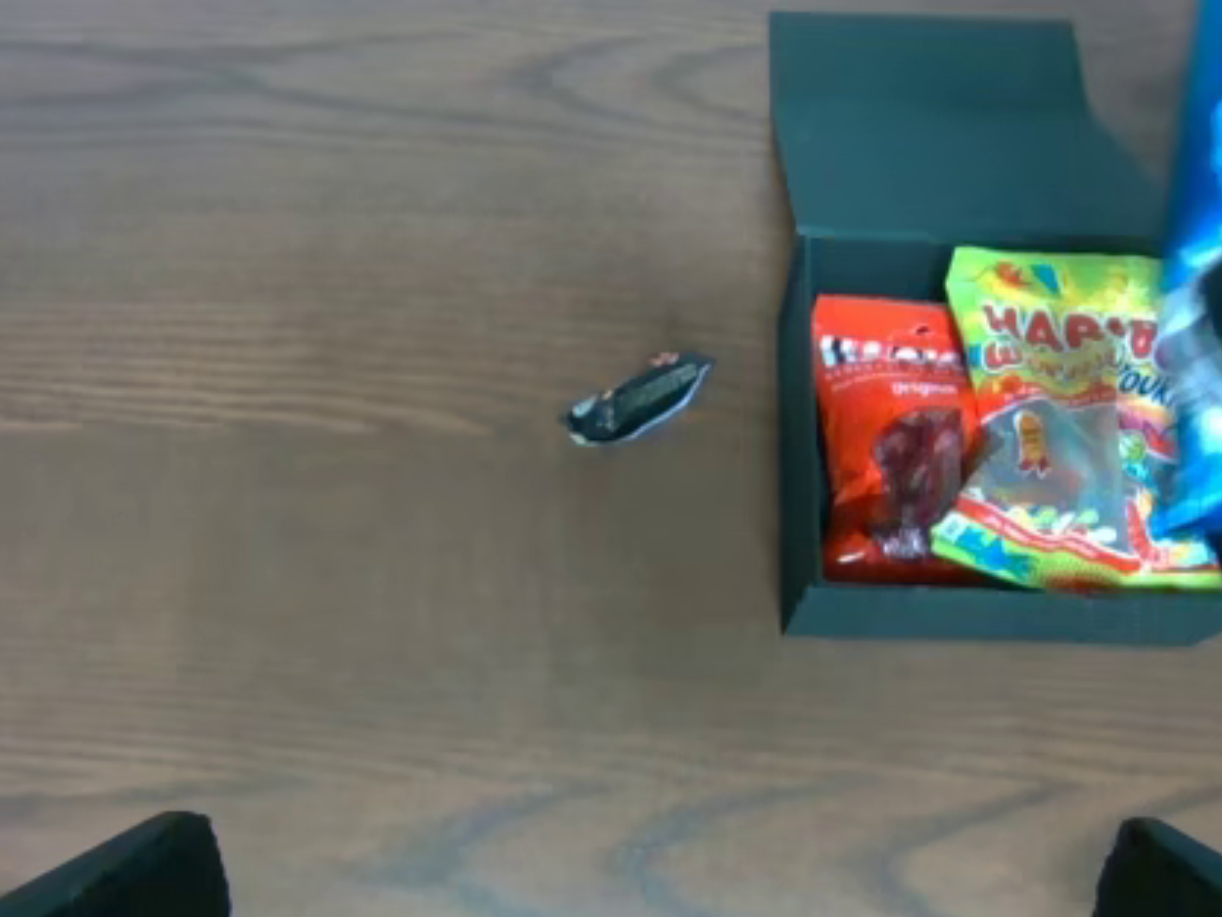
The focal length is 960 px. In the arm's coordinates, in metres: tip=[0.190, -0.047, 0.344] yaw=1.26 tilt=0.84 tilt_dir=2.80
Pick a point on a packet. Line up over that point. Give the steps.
Packet: at (1053, 310)
Where the gripper would land: (627, 902)
Error right in the picture ≈ 0.191 m
Error up in the picture ≈ 0.252 m
Picture right, in the arm's axes = (cos(yaw), sin(yaw)) = (cos(1.26), sin(1.26)) = (0.306, 0.952)
Picture up, in the arm's axes = (-sin(yaw), cos(yaw)) = (-0.952, 0.306)
Move = error right × picture right + error up × picture up = 0.191 × (0.306, 0.952) + 0.252 × (-0.952, 0.306) = (-0.181, 0.259) m
New position = tip + move = (0.190, -0.047) + (-0.181, 0.259) = (0.009, 0.212) m
Length of the move = √((-0.181)² + 0.259²) = 0.316 m
Already lined up (within 0.02 m)? 0.316 ≥ 0.02, so no
